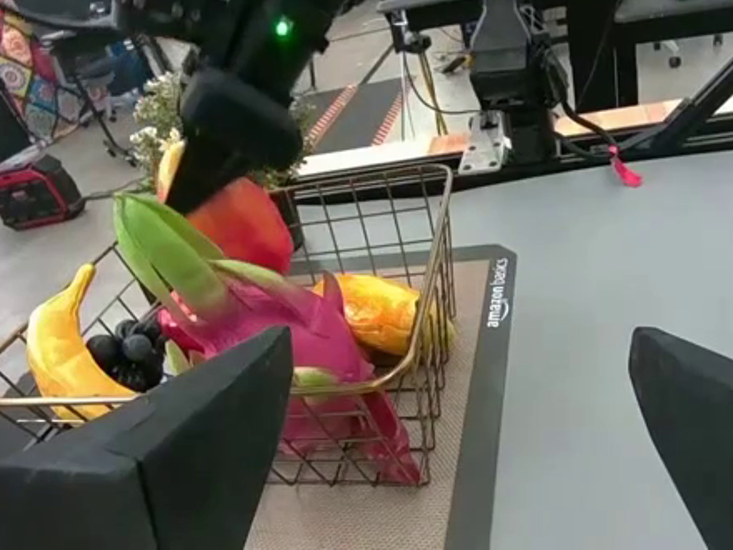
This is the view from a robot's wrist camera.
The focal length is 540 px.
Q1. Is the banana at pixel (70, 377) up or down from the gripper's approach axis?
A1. Go down.

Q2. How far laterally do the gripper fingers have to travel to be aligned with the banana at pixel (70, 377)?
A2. My estimate is 223 millimeters left.

